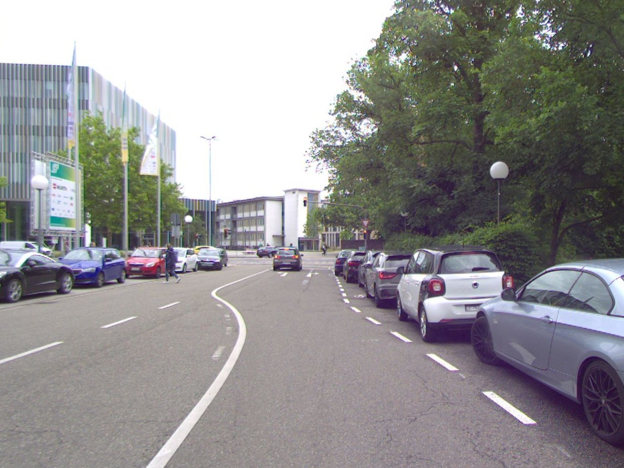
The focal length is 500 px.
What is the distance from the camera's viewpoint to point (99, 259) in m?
20.1

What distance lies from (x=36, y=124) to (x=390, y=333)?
88.4m

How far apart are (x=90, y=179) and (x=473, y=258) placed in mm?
40741

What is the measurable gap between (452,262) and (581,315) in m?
3.79

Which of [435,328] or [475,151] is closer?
[435,328]

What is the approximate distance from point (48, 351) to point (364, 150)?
25.8 m

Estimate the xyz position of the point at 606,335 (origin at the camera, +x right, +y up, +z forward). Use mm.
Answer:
(2321, -769, 3661)

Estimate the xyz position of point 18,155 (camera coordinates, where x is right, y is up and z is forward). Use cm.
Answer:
(-4457, 1155, 8397)

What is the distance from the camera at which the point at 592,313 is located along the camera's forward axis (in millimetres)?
3948

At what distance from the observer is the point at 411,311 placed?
9.06 m

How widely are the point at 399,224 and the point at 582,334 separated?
98.5 ft

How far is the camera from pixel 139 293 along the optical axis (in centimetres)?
1668

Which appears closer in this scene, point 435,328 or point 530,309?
point 530,309

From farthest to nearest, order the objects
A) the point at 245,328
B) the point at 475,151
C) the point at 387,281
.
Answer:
the point at 475,151 → the point at 387,281 → the point at 245,328

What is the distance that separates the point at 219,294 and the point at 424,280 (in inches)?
360

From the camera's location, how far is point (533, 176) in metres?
15.6

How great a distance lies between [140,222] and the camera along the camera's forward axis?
4475 cm

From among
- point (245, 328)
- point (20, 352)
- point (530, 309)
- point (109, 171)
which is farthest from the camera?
point (109, 171)

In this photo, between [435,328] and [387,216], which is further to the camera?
[387,216]

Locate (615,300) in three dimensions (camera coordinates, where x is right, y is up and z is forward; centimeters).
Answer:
(247, -52, 377)

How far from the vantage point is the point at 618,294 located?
3.79m

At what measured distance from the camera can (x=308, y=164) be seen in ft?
116

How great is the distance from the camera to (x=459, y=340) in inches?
307
